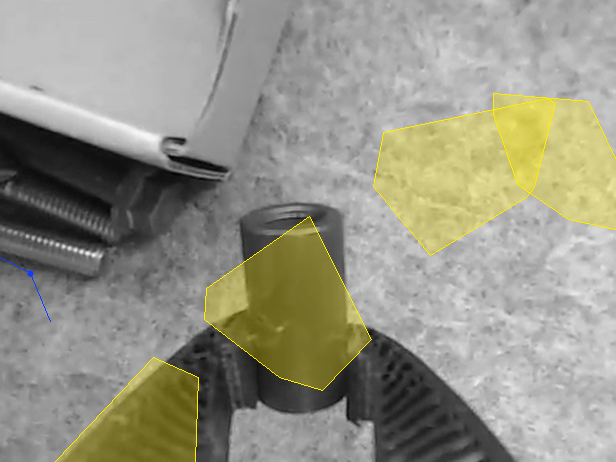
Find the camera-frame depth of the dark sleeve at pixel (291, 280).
9.7 centimeters
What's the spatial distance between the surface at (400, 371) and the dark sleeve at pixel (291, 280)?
2.6 centimeters
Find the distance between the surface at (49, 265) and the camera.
16.2 centimeters
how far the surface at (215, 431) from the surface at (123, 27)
10.8 centimeters
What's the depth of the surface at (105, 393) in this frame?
16.2 centimeters
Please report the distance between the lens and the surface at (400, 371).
10.6 centimeters
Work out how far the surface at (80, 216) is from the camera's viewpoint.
15.3 centimeters
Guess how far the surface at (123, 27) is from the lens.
15.6 centimeters
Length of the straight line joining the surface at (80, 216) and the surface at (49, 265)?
1.9 centimeters
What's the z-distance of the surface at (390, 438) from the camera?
9.1 centimeters
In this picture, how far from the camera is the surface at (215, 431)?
9.1 centimeters
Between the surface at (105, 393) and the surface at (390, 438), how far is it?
9.6 centimeters
